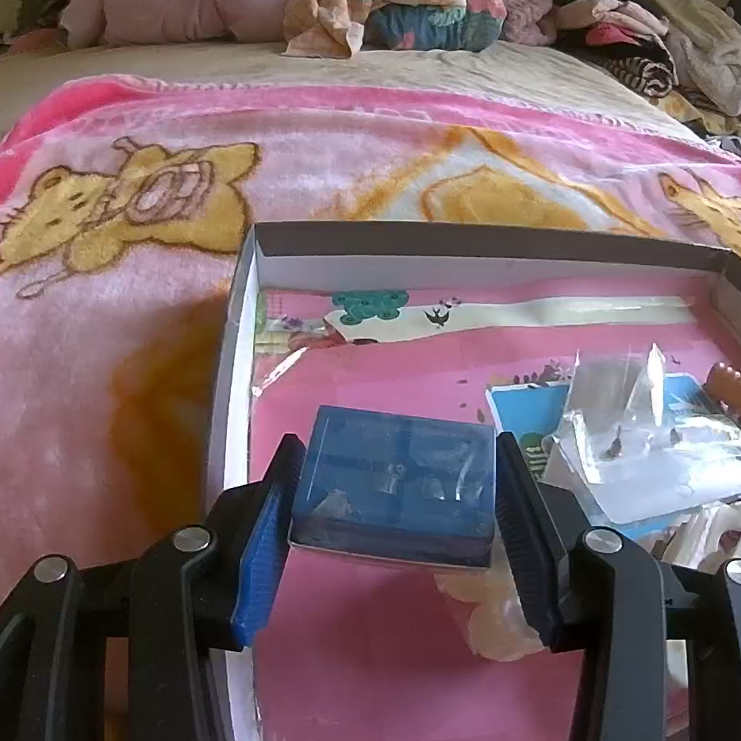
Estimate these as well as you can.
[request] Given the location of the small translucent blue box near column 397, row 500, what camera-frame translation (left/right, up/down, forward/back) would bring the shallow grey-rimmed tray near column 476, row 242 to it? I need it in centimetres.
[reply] Left 4.1 cm, then down 7.8 cm, then back 14.7 cm
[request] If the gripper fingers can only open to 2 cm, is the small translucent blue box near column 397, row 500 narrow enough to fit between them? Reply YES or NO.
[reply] NO
